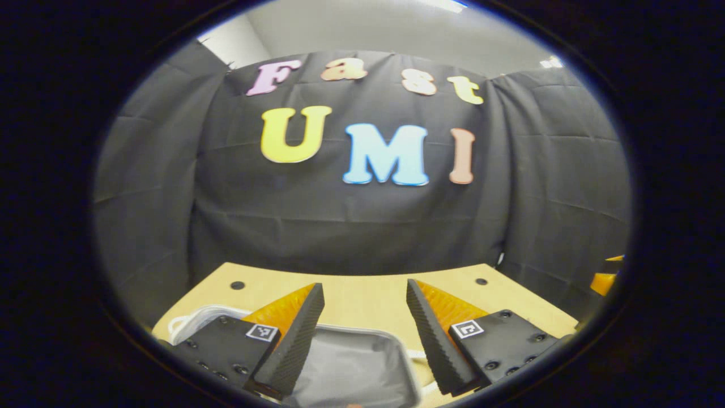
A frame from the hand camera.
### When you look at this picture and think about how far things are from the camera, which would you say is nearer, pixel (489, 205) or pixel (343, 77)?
pixel (343, 77)

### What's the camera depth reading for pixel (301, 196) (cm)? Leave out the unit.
81.9

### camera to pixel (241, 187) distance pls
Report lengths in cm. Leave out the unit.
79.2

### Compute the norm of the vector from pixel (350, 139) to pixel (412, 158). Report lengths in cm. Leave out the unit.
30.9

